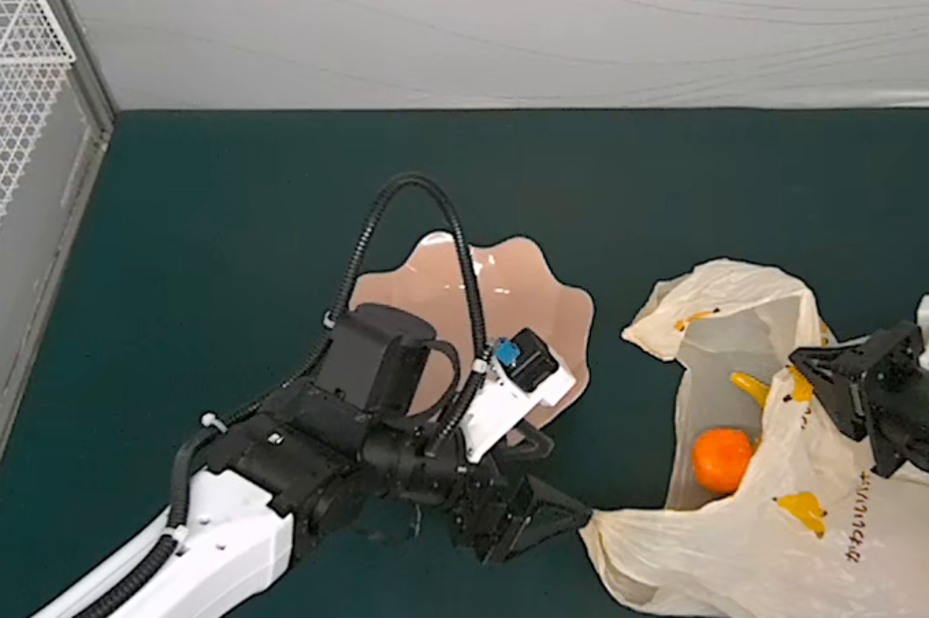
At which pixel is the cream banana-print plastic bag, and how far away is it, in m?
(786, 521), 0.733 m
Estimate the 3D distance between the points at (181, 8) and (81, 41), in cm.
13.0
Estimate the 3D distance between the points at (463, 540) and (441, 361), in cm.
13.3
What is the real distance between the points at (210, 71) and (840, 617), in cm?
93.0
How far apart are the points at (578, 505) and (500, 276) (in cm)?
35.5
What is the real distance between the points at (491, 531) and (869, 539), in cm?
27.4
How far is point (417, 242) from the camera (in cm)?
103.6
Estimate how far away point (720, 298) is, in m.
0.846
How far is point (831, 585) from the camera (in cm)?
72.3
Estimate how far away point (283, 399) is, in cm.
64.8
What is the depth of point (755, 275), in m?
0.851
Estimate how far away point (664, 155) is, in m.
1.229
